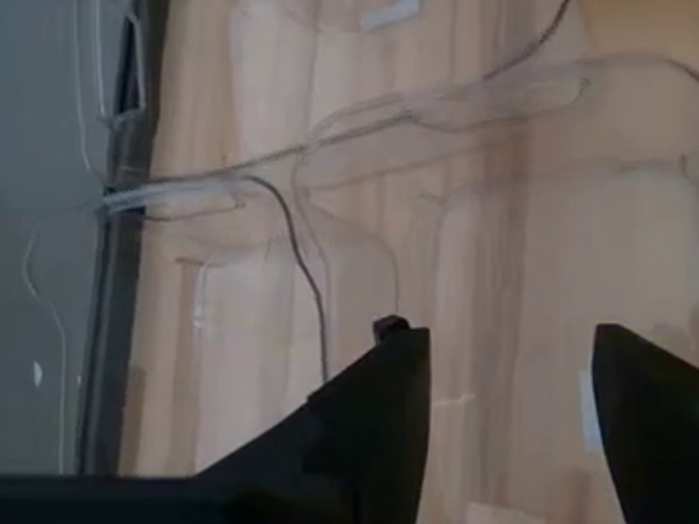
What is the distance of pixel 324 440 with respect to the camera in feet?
0.223

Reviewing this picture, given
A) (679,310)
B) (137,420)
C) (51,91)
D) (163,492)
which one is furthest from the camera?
(51,91)

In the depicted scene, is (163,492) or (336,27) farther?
(336,27)

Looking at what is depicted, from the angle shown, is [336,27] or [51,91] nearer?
[336,27]

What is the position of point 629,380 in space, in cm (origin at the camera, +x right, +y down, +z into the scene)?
(3.8, 1.6, 8.4)

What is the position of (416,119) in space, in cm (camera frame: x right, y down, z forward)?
(3.9, -8.1, 36.7)

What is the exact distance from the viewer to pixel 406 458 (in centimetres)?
8.1

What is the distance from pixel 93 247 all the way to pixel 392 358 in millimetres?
443

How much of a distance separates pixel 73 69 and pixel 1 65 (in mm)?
90

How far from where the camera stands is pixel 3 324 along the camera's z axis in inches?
21.29

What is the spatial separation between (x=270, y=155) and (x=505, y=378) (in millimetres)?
203

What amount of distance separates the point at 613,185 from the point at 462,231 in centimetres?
8.3

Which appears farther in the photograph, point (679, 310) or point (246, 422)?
point (246, 422)

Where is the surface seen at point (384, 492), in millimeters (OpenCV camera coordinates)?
(4, 24, 70)

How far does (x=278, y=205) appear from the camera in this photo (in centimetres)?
41.3

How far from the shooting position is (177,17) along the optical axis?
1.569 feet

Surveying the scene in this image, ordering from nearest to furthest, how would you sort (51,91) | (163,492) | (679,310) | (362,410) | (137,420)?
(163,492) < (362,410) < (679,310) < (137,420) < (51,91)

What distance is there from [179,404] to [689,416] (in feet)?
1.313

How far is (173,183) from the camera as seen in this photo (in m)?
0.460

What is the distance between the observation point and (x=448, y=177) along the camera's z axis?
1.157ft

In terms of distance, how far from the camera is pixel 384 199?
1.225 ft

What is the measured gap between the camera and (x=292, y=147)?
0.412 meters

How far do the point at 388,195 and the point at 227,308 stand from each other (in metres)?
0.128
